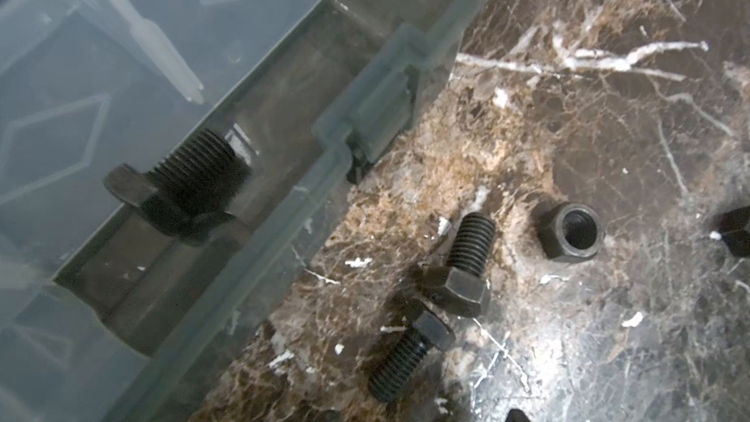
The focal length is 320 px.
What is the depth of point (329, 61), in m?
0.13
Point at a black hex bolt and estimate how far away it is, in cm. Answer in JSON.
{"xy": [427, 334], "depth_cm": 10.3}
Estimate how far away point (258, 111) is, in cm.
12.5
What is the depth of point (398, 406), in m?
0.11
